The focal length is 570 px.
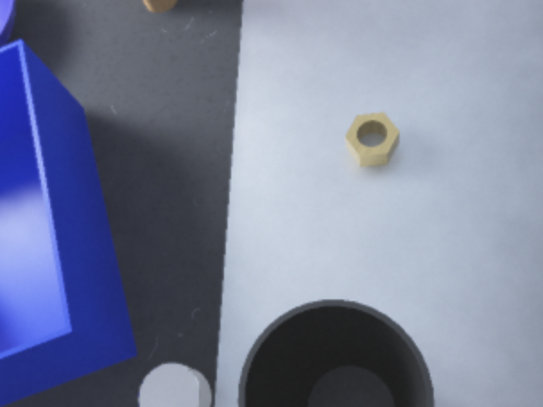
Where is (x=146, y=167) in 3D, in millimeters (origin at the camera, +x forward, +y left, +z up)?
(436, 96, 27)

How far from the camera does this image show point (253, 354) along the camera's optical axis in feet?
0.83

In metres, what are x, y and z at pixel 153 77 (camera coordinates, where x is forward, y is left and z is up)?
(0.469, 0.097, 0.102)

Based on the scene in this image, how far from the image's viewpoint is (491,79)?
1.340 feet

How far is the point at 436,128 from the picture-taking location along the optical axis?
0.40 m

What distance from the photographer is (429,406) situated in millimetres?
229

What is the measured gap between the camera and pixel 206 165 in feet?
1.40

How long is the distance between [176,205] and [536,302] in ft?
0.81

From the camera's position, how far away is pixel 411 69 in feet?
1.40

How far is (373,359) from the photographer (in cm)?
31.3

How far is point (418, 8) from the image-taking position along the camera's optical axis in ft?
1.46

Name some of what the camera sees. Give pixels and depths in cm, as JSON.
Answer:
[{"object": "nut", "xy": [368, 128], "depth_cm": 40.4}, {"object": "cup", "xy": [336, 402], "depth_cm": 33.9}, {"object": "cylinder", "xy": [174, 398], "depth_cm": 33.9}]
